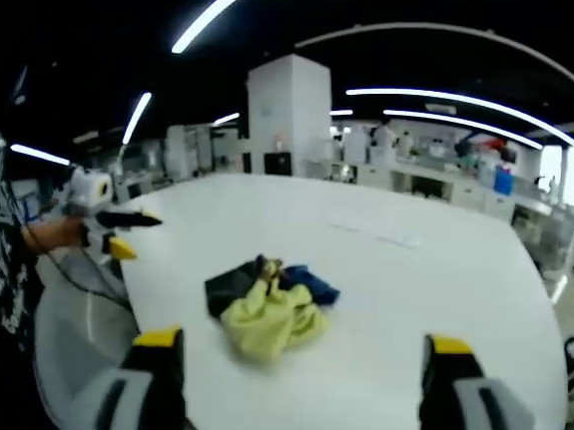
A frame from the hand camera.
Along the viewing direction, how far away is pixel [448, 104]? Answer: Somewhere near 3968 mm.
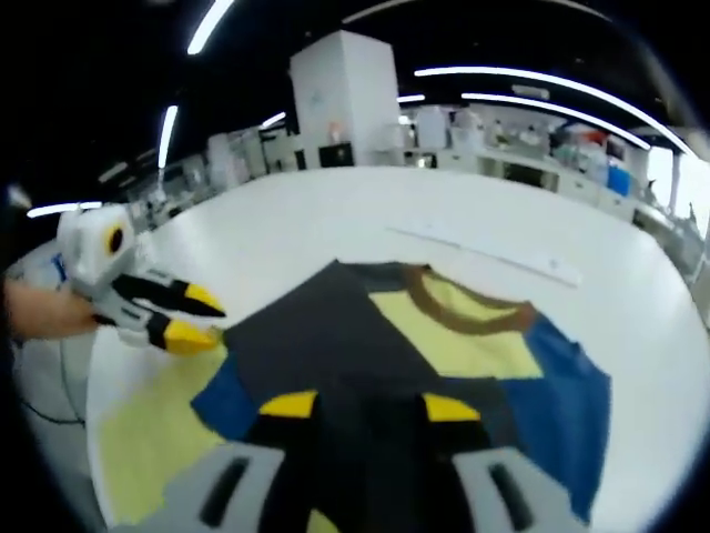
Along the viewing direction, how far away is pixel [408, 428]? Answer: Somewhere near 117 mm.
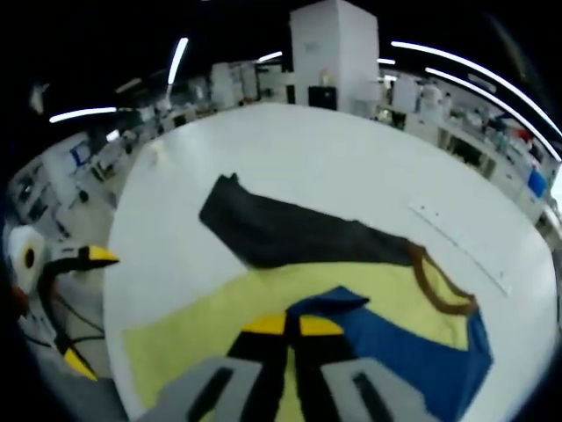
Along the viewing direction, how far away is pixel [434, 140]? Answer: Somewhere near 1380 mm.
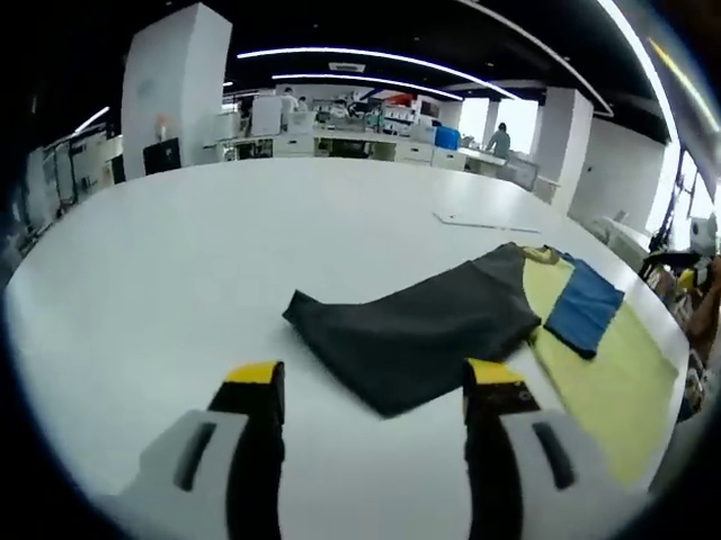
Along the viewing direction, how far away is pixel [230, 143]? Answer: Somewhere near 1764 mm.
